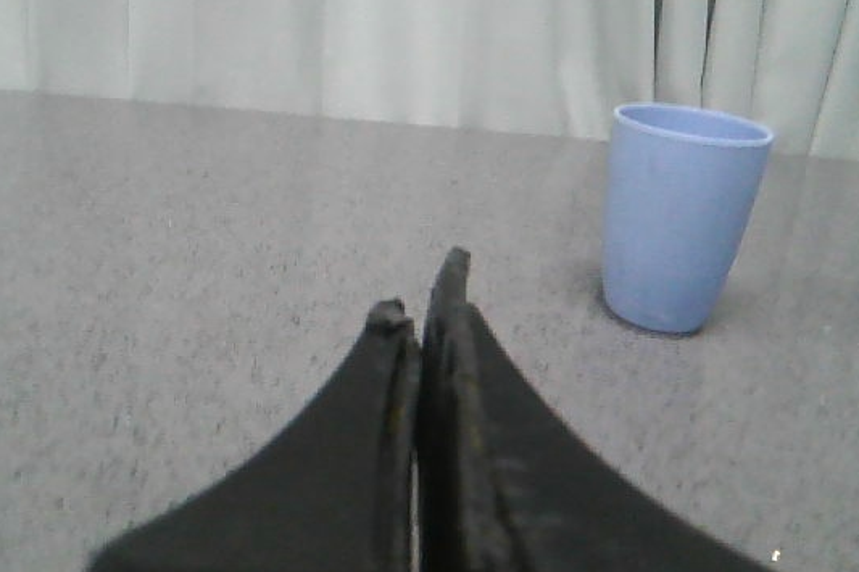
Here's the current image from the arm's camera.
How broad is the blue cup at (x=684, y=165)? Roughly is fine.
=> 7cm
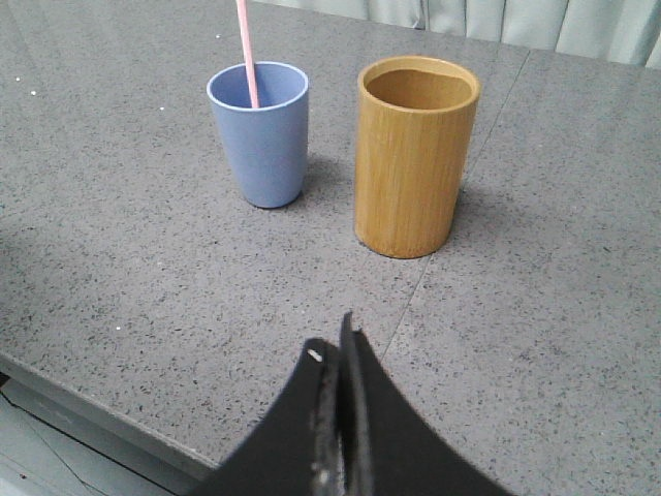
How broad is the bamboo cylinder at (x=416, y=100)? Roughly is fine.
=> 8cm
